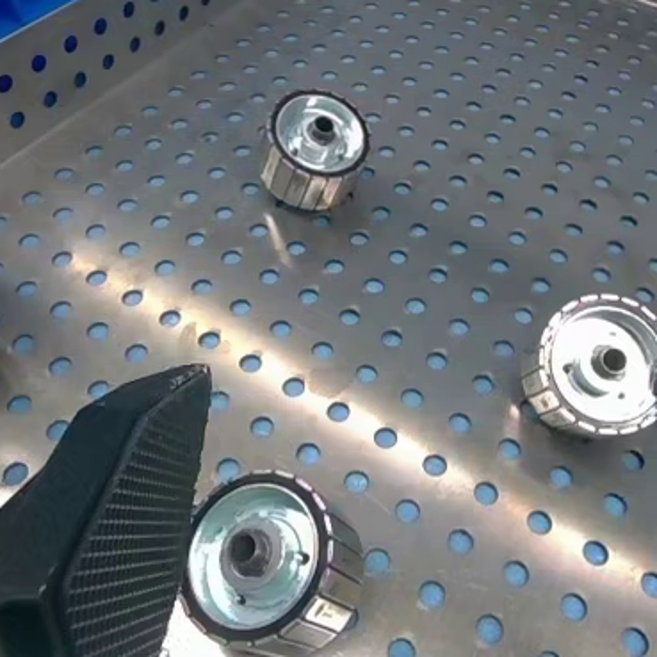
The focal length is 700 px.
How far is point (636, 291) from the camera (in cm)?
26.1
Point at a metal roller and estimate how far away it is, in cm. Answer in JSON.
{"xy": [273, 588], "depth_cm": 16.2}
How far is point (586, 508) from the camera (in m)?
0.204
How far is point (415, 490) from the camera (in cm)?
20.3
